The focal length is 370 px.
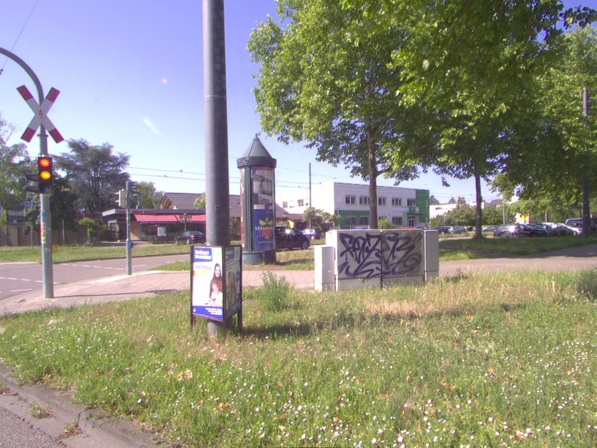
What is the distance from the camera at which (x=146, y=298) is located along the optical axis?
24.0 feet

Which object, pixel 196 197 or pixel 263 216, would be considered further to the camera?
pixel 196 197

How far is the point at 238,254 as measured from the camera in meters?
5.01

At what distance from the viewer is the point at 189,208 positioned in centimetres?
5557

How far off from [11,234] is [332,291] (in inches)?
1821

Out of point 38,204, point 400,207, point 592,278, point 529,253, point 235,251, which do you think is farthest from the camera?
point 400,207

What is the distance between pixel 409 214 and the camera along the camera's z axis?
78.4 metres

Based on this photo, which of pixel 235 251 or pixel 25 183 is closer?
pixel 235 251

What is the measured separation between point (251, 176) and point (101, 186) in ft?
233

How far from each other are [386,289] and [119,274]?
10.3 metres

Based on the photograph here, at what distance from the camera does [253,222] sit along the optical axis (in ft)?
50.6

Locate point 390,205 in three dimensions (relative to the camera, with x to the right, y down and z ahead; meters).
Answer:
(19.12, -3.59, 75.32)

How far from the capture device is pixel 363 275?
28.2ft

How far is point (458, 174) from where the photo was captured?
811 inches

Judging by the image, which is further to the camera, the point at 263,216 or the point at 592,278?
the point at 263,216

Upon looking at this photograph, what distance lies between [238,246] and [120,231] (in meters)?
48.5

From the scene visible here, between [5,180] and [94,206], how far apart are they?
3297cm

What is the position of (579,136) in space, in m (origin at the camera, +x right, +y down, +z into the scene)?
(16.34, -4.88, 20.90)

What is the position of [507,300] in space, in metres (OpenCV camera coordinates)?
(3.91, 1.38, 6.71)

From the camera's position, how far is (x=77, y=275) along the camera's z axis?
1329 cm

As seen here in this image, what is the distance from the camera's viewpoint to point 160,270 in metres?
14.6

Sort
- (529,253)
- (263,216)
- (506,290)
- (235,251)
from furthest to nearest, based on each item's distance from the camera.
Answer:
(529,253)
(263,216)
(506,290)
(235,251)

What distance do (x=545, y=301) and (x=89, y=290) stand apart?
33.9ft
